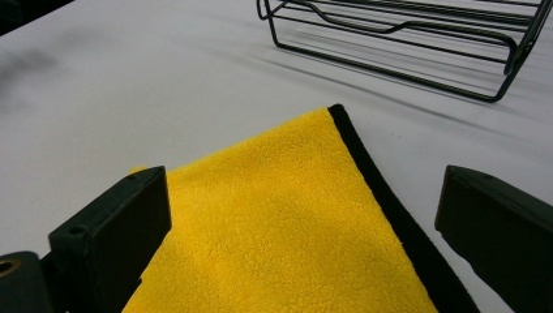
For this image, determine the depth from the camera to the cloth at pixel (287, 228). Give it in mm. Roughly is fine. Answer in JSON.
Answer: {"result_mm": 166}
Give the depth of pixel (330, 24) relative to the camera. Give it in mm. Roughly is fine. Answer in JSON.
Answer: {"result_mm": 299}
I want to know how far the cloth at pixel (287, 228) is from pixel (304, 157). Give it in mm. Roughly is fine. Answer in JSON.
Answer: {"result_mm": 52}
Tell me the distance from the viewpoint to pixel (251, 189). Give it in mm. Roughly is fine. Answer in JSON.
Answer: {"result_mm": 186}
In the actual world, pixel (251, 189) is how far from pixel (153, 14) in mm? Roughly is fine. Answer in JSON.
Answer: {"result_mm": 357}
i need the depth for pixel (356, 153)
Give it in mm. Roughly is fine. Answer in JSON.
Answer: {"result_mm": 189}
